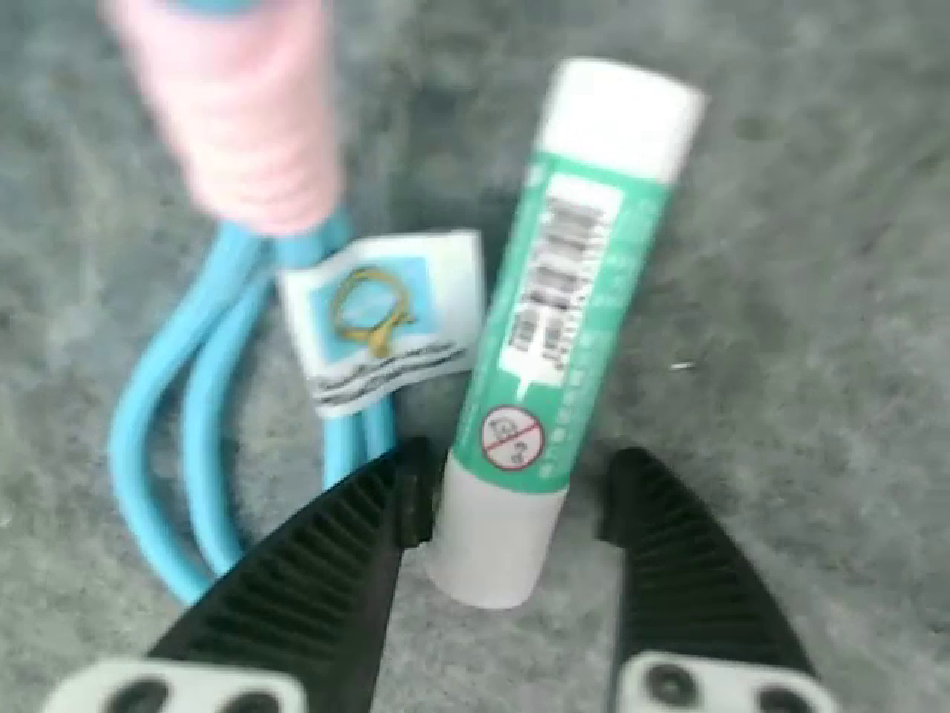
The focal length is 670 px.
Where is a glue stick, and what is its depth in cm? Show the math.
Location: (557, 329)
Opposite edges: (450, 597), (637, 67)
Apparent size = sqrt((637 - 450)**2 + (597 - 67)**2) = 562 px
True size ~ 8.6 cm
Distance = focal length * true size / apparent size = 670 * 8.6 / 562 = 10.3 cm
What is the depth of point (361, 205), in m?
0.11
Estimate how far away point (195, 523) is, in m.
0.12
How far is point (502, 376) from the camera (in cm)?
10.0
